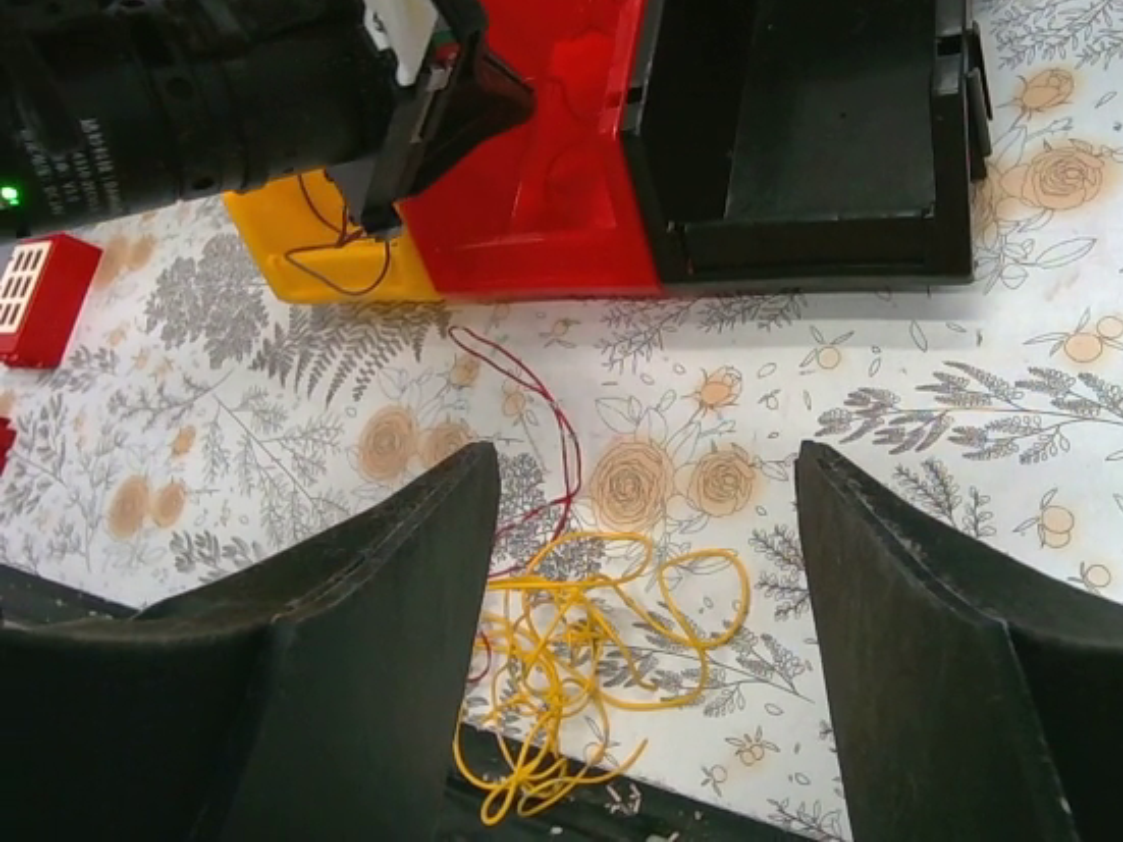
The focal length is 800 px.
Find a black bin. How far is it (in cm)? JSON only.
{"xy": [804, 127], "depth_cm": 35.1}
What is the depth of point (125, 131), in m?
0.206
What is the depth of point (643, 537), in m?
0.327
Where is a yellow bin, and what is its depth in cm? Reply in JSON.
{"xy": [288, 221], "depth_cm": 43.7}
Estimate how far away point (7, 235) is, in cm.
20.4
